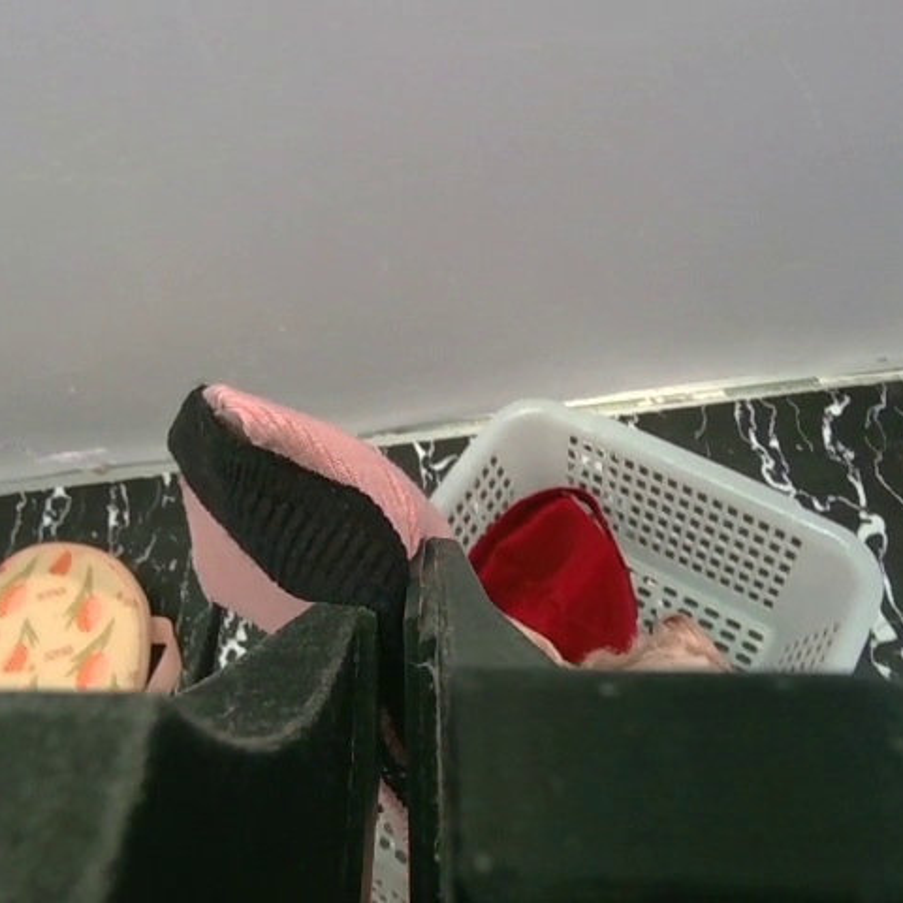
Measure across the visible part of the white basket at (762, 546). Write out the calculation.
True size ~ 26.3 cm
Opposite edges: (466, 450), (870, 628)
Apparent size = sqrt((870 - 466)**2 + (628 - 450)**2) = 441 px
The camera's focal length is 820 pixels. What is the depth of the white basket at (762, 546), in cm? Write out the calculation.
Depth = focal length * true size / apparent size = 820 * 26.3 / 441 = 48.9 cm
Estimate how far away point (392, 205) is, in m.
0.517
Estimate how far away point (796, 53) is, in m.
0.431
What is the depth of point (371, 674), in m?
0.106
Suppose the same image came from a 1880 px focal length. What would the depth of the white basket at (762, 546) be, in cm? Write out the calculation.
Depth = focal length * true size / apparent size = 1880 * 26.3 / 441 = 112.1 cm
